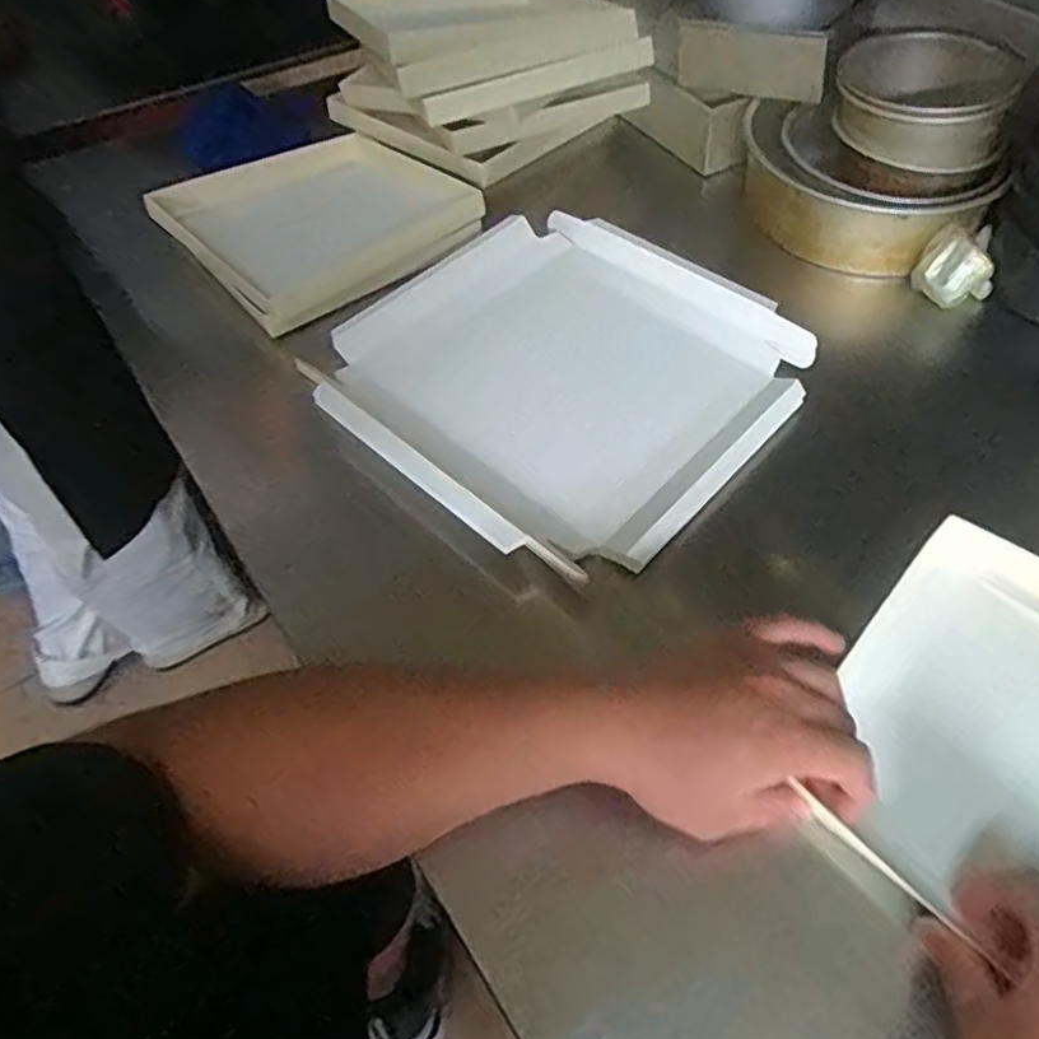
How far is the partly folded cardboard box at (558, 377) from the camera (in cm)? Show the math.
Edge pixels: (433, 265), (717, 495)
Real size ~ 30.2 cm
Size in pixels = sqrt((717 - 433)**2 + (495 - 265)**2) = 365 px
Focal length ~ 770 px
Depth = focal length * real size / size in pixels = 770 * 30.2 / 365 = 63.7 cm
